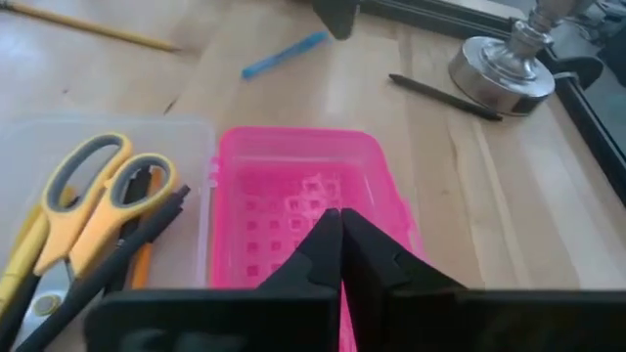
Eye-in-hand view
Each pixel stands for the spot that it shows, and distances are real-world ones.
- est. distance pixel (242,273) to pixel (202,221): 46 mm.
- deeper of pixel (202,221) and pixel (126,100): Pixel (126,100).
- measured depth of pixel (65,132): 229 mm.
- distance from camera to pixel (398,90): 382 mm.
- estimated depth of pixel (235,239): 226 mm.
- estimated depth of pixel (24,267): 180 mm.
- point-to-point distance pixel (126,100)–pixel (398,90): 291 mm.
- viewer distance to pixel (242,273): 213 mm.
